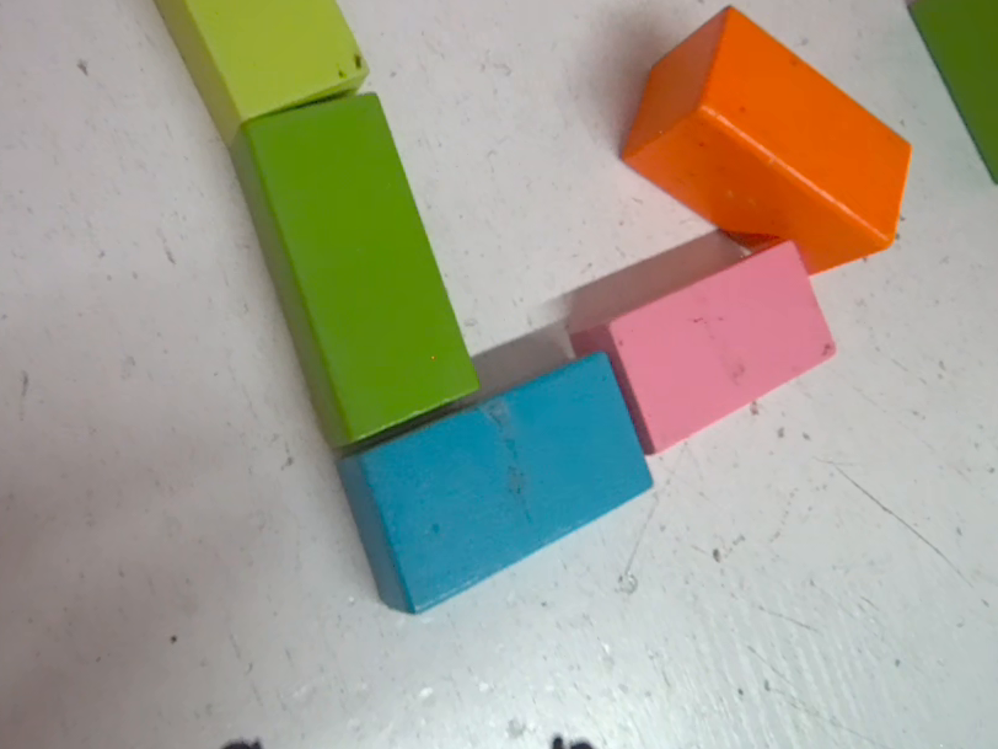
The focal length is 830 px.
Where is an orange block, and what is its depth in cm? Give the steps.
Position in the image: (752, 139)
Edges: (655, 66), (890, 243)
Span in pixels = sqrt((890 - 655)^2 + (243 - 66)^2) = 294 px
Actual span: about 6.6 cm
Depth = focal length * actual span / span in pixels = 830 * 6.6 / 294 = 18.6 cm
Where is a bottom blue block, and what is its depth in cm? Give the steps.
Position in the image: (522, 467)
Edges: (364, 542), (633, 429)
Span in pixels = sqrt((633 - 364)^2 + (542 - 429)^2) = 292 px
Actual span: about 6.0 cm
Depth = focal length * actual span / span in pixels = 830 * 6.0 / 292 = 17.1 cm
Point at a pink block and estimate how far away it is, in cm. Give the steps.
Position in the image: (735, 333)
Edges: (681, 289), (735, 411)
Span in pixels = sqrt((735 - 681)^2 + (411 - 289)^2) = 133 px
Actual span: about 2.8 cm
Depth = focal length * actual span / span in pixels = 830 * 2.8 / 133 = 17.5 cm
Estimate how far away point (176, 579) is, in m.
0.148
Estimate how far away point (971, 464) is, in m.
0.228
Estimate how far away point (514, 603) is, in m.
0.170
